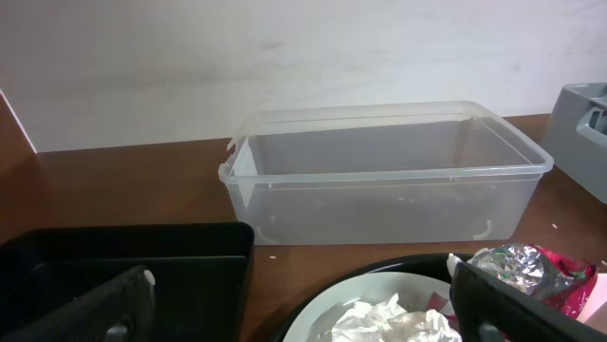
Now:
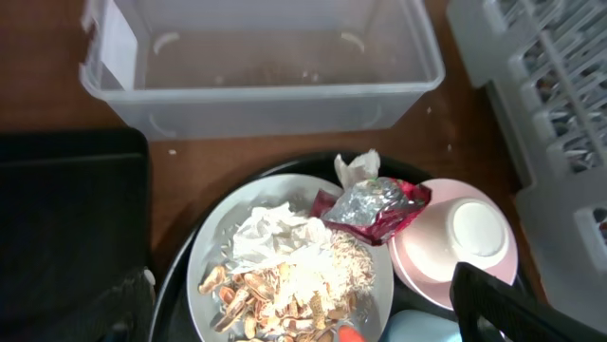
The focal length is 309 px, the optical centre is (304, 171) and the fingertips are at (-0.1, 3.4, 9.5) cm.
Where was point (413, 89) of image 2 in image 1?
[526, 172]
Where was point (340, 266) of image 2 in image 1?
out of view
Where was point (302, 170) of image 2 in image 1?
[409, 270]
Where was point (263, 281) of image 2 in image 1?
out of view
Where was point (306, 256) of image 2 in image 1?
out of view
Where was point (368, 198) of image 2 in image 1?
[502, 263]
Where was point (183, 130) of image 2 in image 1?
[285, 238]
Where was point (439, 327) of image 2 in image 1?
out of view
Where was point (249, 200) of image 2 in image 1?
[349, 302]
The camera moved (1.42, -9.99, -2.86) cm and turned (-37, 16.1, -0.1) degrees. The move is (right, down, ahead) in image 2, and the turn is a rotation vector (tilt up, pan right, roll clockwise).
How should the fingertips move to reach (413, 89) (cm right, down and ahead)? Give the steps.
Match in image 1: (526, 172)
Lens distortion: small
With the camera's turn undone = (526, 172) rotated by (37, -16.1, 0.1) degrees = (445, -41)
Parallax in y = -41 − 89 = -130 px
Pixels from centre = -41 − 171 = -212 px
Depth = (focal length × move down − pixels from centre × move ahead) ÷ parallax = (309 × (-9.99) − (-212) × (-2.86)) ÷ (-130) = (-3086.91 − 606.32) ÷ (-130) = -3693.23 ÷ (-130) = 28.4 cm
Right of the camera ≈ 10.2 cm
Down from the camera ≈ -7.6 cm
From the fingertips = (right, down, depth) − fingertips = (10.2, -7.6, 28.4) − (-0.1, 3.4, 9.5) = (10.3, -11.0, 18.9) cm
Would closing now pinch that exact spot? no
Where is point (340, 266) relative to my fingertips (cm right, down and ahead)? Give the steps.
Match in image 1: out of view, so can't triangulate
Depth by eye ≈ 29.1 cm
Right of the camera = (x − centre x) × depth ÷ focal length = (340 − 304) × 29.1 ÷ 309 = 3.4 cm
Down from the camera = (y − centre y) × depth ÷ focal length = (266 − 171) × 29.1 ÷ 309 = 8.9 cm
From the fingertips = (right, down, depth) − fingertips = (3.4, 8.9, 29.1) − (-0.1, 3.4, 9.5) = (3.5, 5.5, 19.6) cm
Would closing now pinch that exact spot? no
